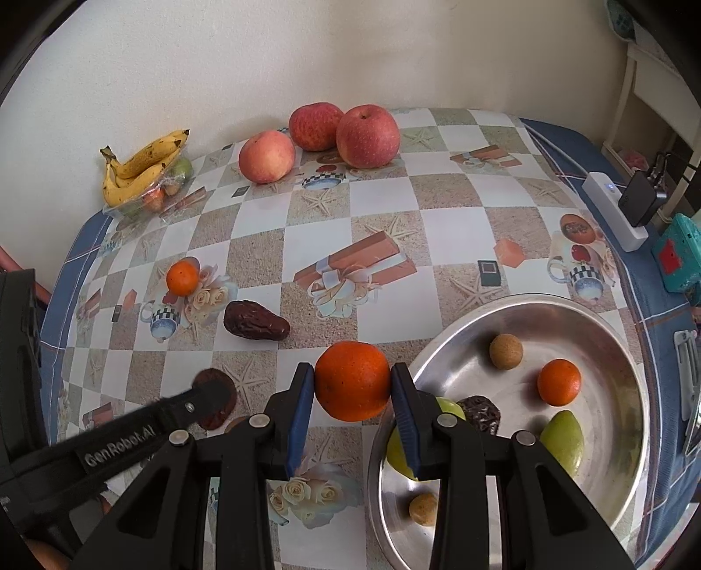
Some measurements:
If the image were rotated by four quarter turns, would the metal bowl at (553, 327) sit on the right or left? right
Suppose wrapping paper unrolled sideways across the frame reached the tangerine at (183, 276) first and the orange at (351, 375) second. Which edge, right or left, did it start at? left
